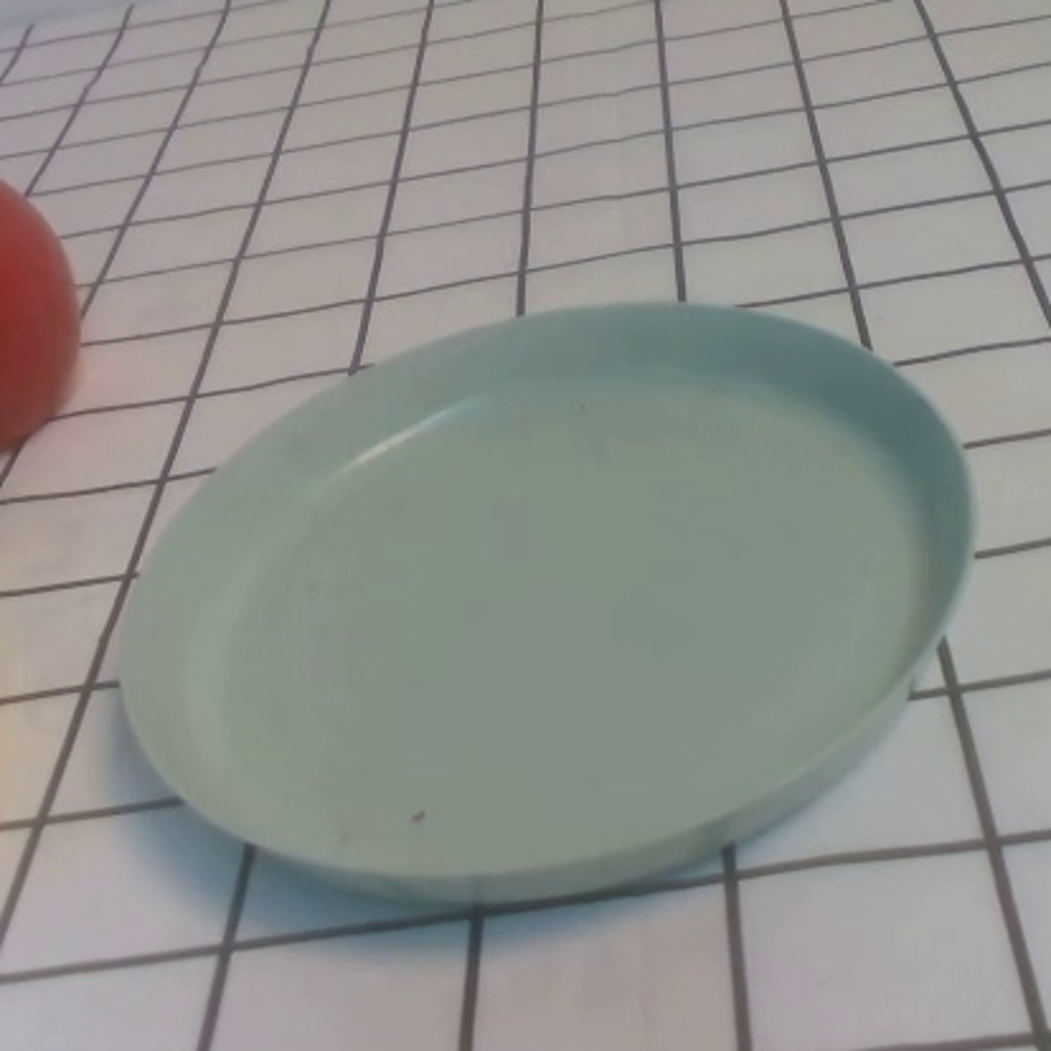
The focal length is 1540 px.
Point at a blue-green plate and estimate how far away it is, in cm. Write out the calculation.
Location: (542, 590)
Edge pixels: (128, 711), (971, 501)
Size in pixels = √((971 − 128)² + (711 − 501)²) = 869 px
Real size ≈ 19.6 cm
Depth = focal length × real size ÷ size in pixels = 1540 × 19.6 ÷ 869 = 34.7 cm
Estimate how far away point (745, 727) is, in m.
0.33
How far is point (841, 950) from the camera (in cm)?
28.8
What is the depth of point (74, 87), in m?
0.69
